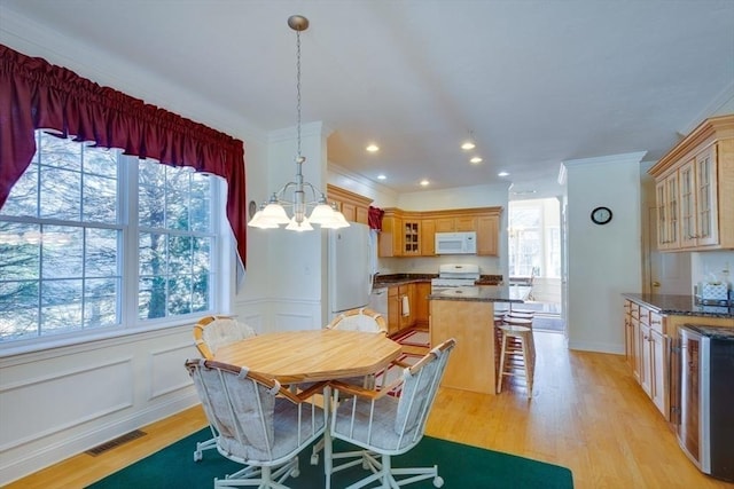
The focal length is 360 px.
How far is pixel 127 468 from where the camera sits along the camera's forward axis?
2.19 meters

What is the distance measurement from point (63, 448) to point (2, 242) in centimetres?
136

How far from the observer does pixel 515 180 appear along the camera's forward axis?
6.56 m

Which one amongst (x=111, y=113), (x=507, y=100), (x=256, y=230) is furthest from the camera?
(x=256, y=230)

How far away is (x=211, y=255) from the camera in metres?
3.48

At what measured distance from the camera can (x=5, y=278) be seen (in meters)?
2.13

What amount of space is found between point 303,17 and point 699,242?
3.52m

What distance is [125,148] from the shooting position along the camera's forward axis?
2.54 meters

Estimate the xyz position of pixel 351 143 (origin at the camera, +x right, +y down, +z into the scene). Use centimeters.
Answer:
(-19, -123, 435)

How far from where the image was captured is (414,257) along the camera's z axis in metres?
7.43

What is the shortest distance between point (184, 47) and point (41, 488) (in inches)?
111

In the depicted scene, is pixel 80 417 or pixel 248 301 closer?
pixel 80 417

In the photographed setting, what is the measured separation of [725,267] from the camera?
3246 mm

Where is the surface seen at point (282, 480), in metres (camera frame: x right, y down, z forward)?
(-0.49, 1.36, 2.05)

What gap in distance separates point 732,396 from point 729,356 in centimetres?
23

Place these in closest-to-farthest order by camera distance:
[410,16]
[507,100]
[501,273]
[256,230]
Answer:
[410,16]
[507,100]
[256,230]
[501,273]

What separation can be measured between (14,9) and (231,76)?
122cm

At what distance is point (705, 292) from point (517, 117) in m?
2.35

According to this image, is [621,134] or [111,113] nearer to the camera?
[111,113]

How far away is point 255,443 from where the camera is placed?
1628 mm

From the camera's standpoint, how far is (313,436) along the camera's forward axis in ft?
6.02

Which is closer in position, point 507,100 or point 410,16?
point 410,16

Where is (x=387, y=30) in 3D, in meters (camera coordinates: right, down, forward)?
(0.12, -1.33, 2.21)
